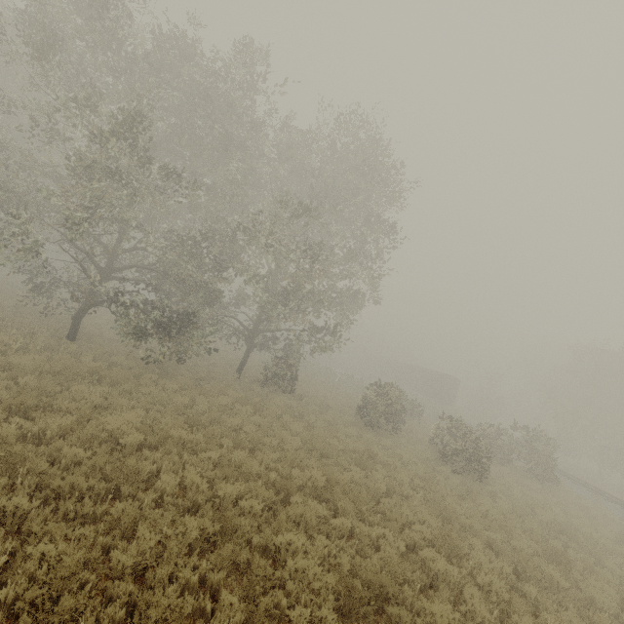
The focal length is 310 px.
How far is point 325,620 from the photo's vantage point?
4.98m

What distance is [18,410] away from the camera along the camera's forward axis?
7.84 m

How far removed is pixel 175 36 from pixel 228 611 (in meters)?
19.2

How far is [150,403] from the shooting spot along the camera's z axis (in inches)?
445

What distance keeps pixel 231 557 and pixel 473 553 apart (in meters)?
6.49

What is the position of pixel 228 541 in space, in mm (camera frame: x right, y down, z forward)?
(-1573, 4332, 5887)

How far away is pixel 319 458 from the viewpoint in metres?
11.7

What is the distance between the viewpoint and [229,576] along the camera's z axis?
5465 mm

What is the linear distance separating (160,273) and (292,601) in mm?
15338

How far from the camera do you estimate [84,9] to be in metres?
12.5

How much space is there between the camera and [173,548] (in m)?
4.93

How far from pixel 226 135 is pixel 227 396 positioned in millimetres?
12529

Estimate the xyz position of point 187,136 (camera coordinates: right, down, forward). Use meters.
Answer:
(-6.04, -8.51, 15.16)

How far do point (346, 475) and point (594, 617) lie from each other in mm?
6322

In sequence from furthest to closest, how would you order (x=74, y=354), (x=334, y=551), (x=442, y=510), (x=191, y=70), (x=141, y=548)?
(x=74, y=354)
(x=191, y=70)
(x=442, y=510)
(x=334, y=551)
(x=141, y=548)

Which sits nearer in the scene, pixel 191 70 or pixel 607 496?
pixel 191 70

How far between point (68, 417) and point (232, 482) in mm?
4290

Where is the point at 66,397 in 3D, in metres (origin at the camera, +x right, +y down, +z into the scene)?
(-7.19, 2.50, 9.15)

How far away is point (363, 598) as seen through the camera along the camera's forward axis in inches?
223

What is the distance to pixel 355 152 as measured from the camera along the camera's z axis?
18.3m

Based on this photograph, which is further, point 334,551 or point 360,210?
point 360,210

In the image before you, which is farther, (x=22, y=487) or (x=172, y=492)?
(x=172, y=492)

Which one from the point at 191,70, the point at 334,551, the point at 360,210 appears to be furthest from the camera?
the point at 360,210
